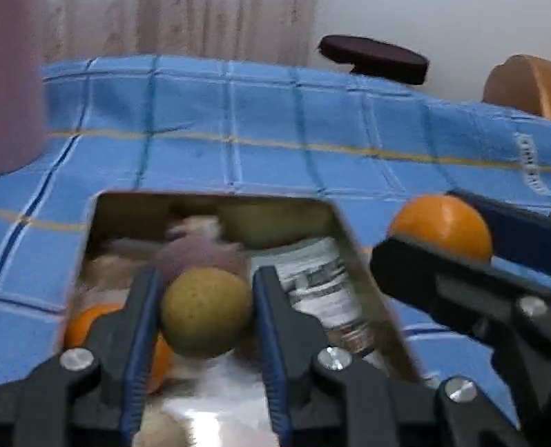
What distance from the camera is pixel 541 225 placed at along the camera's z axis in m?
0.120

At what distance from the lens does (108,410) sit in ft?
0.228

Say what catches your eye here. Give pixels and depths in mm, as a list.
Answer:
- blue checked cloth (219, 130): 414 mm
- open metal tin (357, 254): 233 mm
- yellow-green fruit (206, 312): 108 mm

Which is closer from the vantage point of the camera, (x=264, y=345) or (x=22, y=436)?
(x=22, y=436)

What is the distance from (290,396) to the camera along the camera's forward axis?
0.249 feet

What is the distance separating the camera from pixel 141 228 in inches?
10.06

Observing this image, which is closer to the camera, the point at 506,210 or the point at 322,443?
the point at 322,443

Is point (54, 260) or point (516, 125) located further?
point (516, 125)

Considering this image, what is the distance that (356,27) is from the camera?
94.74 inches

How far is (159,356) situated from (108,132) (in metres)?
0.290

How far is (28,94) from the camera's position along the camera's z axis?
30.8 centimetres

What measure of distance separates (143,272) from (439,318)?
80 millimetres

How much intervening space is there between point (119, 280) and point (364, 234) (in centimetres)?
18.3

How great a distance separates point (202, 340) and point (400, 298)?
0.055 meters

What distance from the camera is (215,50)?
165.0 cm

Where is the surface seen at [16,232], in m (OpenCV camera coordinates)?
(-0.173, 0.010, 0.246)

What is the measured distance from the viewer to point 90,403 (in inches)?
2.76

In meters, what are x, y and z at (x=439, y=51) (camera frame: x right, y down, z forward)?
(1.044, -1.008, 2.302)
